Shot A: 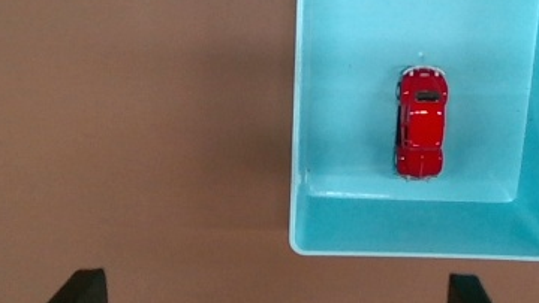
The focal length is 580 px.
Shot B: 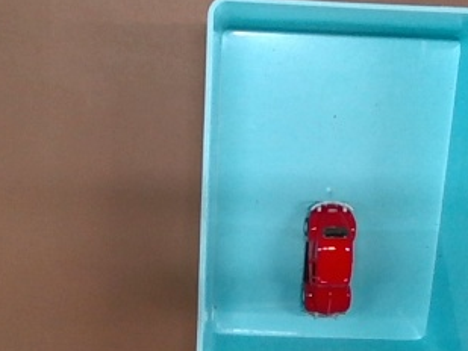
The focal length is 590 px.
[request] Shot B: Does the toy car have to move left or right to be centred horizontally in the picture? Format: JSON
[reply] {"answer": "left"}
